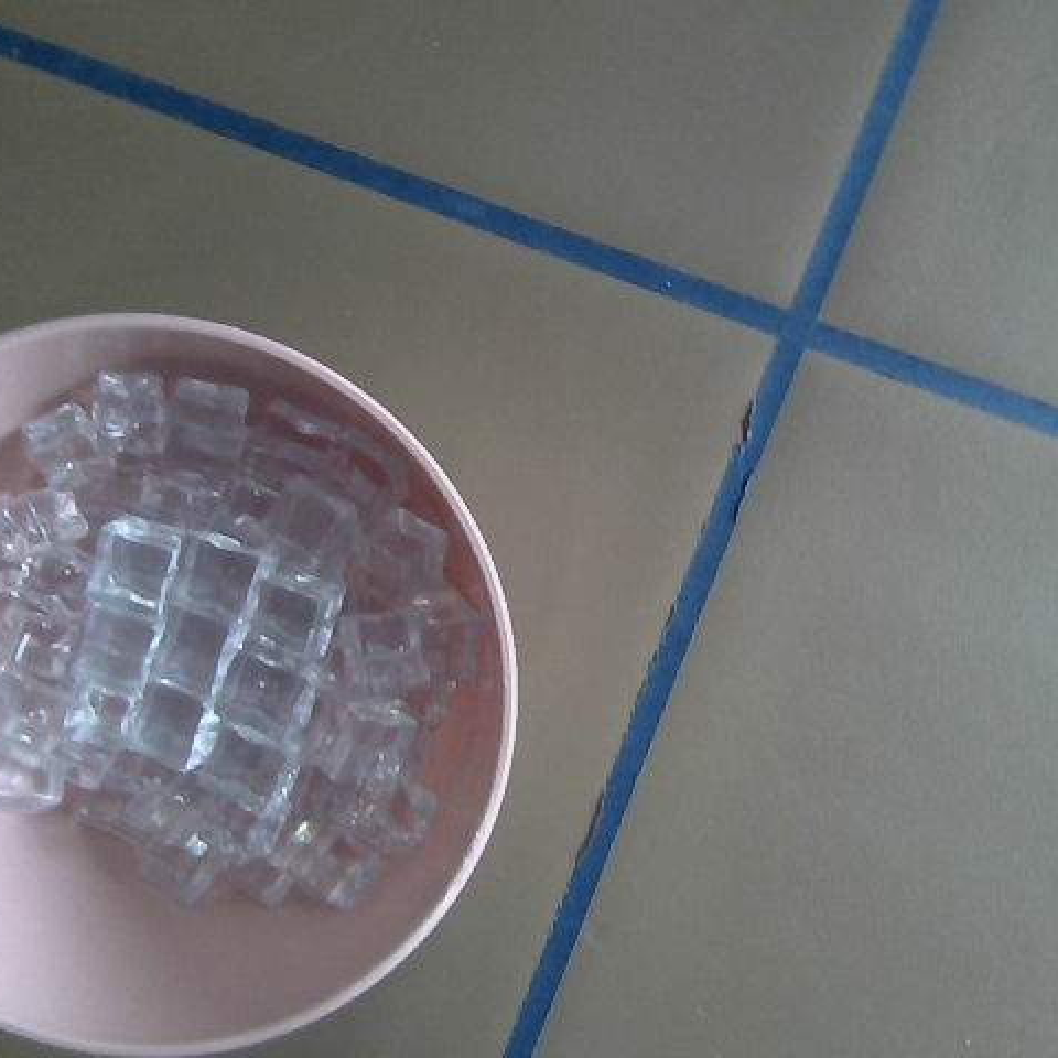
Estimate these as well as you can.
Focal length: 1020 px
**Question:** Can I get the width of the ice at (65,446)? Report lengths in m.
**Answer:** About 0.022 metres

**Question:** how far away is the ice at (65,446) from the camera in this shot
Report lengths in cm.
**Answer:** About 30.9 centimetres

